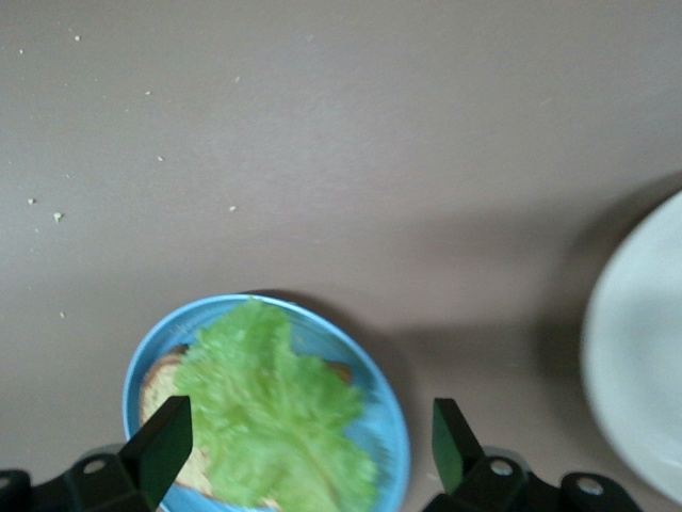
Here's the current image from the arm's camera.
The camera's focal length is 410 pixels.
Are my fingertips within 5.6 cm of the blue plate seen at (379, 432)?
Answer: No
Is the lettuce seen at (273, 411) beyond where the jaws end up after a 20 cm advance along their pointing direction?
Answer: No
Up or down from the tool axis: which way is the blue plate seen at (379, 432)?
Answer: down
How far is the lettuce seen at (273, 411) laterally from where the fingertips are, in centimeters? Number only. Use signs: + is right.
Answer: -3.1
